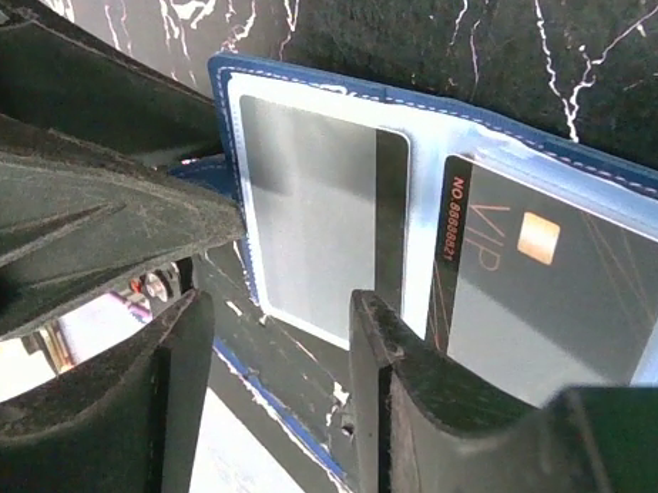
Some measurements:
Is the horizontal gap from the black credit card at [553, 279] to the left edge bigger than half the image width? yes
Going by the picture, should the black credit card at [553, 279] be shifted right or left to make it more off-centre? right
